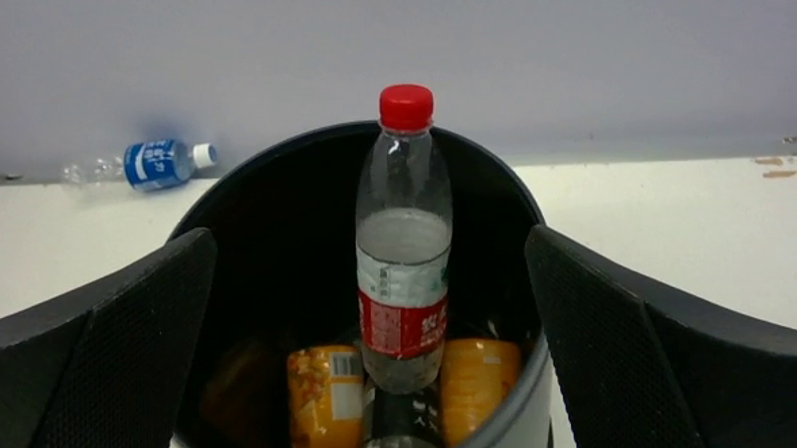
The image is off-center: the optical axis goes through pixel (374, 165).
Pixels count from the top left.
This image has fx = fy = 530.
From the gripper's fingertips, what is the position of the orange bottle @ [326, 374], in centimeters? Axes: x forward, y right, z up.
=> (25.7, -3.5, -14.2)
